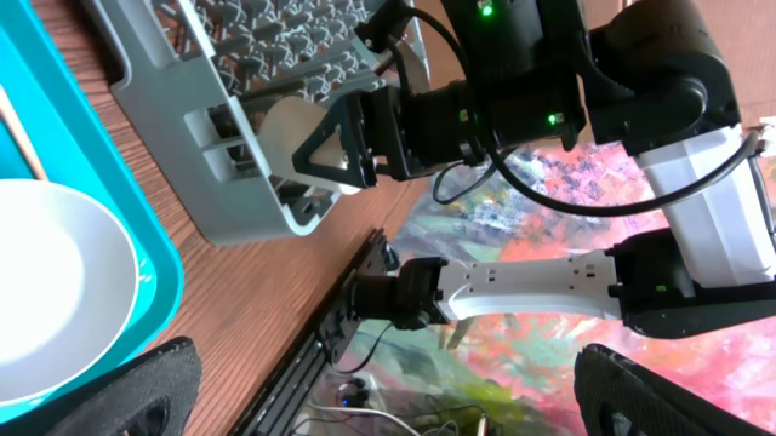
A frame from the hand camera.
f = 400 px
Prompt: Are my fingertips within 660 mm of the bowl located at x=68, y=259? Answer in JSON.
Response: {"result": true}

